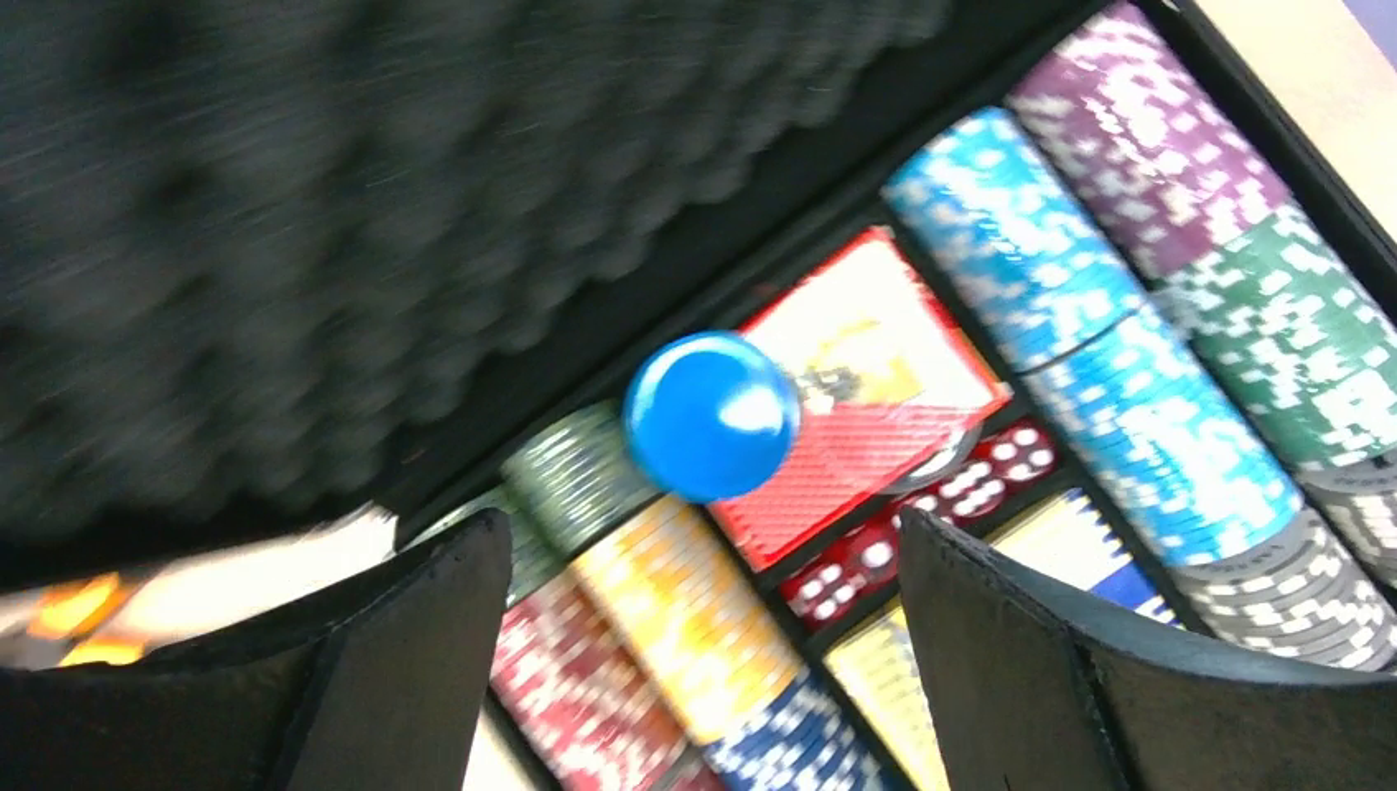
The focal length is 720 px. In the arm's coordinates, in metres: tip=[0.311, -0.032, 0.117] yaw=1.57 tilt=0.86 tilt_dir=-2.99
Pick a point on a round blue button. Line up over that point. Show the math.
Round blue button: pixel (710, 416)
Spot straight below the gripper: (744, 501)
Offset right in the picture ~ -0.009 m
Offset up in the picture ~ 0.026 m
Picture right, in the arm's axes = (cos(yaw), sin(yaw)) = (cos(1.57), sin(1.57)) = (0.001, 1.000)
Picture up, in the arm's axes = (-sin(yaw), cos(yaw)) = (-1.000, 0.001)
Move = offset right * picture right + offset up * picture up = -0.009 * (0.001, 1.000) + 0.026 * (-1.000, 0.001) = (-0.026, -0.009) m
New position = tip + move = (0.311, -0.032) + (-0.026, -0.009) = (0.285, -0.041) m
Length of the move = sqrt((-0.026)**2 + (-0.009)**2) = 0.028 m
Already lined up (within 0.02 m)? 0.028 >= 0.02, so no
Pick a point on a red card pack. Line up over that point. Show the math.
Red card pack: pixel (873, 371)
Spot straight below the gripper: (744, 501)
Offset right in the picture ~ 0.038 m
Offset up in the picture ~ 0.039 m
Picture right, in the arm's axes = (cos(yaw), sin(yaw)) = (cos(1.57), sin(1.57)) = (0.001, 1.000)
Picture up, in the arm's axes = (-sin(yaw), cos(yaw)) = (-1.000, 0.001)
Move = offset right * picture right + offset up * picture up = 0.038 * (0.001, 1.000) + 0.039 * (-1.000, 0.001) = (-0.039, 0.038) m
New position = tip + move = (0.311, -0.032) + (-0.039, 0.038) = (0.272, 0.006) m
Length of the move = sqrt((-0.039)**2 + 0.038**2) = 0.054 m
Already lined up (within 0.02 m)? 0.054 >= 0.02, so no
